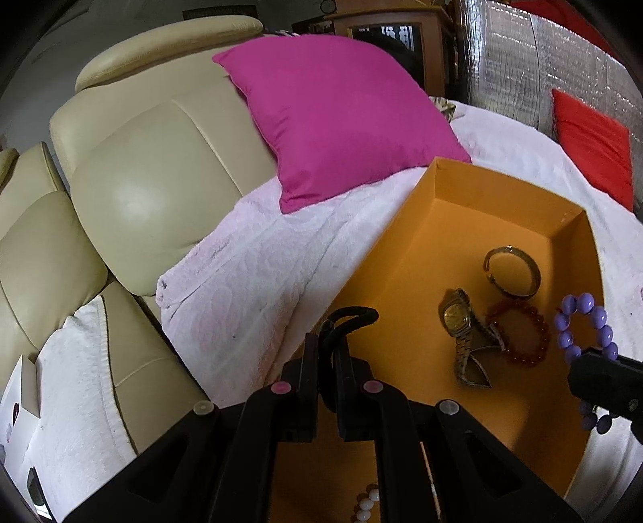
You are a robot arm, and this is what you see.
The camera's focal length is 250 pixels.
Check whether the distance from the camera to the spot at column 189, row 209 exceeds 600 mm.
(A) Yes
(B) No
B
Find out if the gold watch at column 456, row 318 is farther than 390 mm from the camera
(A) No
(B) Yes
A
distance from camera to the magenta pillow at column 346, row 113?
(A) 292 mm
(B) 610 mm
A
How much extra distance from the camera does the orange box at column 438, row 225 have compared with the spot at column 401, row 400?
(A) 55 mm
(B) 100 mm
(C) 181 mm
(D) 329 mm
C
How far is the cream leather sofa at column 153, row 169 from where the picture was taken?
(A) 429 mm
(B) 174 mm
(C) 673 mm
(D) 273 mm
D
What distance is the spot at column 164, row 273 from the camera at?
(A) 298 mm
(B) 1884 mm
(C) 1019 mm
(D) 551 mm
A
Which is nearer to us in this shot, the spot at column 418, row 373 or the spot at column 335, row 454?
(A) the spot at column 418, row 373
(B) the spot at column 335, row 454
B
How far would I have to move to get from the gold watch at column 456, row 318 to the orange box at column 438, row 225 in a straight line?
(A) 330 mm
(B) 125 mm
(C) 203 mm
B
